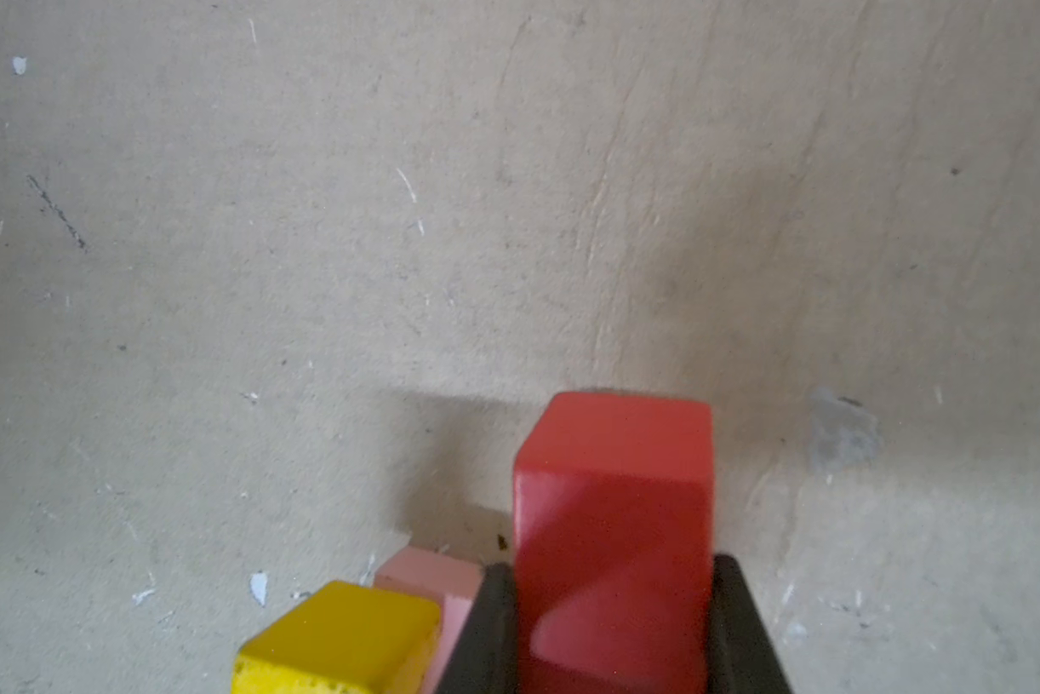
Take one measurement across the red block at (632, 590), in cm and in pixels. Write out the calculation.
Actual size ≈ 2.7 cm
Edges: (518, 588), (709, 592)
Size in pixels = √((709 − 518)² + (592 − 588)²) = 191 px
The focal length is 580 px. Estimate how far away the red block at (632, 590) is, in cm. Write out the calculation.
Distance from the camera = focal length × actual size / size in pixels = 580 × 2.7 / 191 = 8.2 cm
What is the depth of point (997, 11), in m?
0.128
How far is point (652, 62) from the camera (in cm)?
14.1
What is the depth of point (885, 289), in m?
0.129
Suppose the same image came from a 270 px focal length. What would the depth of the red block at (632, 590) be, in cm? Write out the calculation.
Distance from the camera = focal length × actual size / size in pixels = 270 × 2.7 / 191 = 3.8 cm
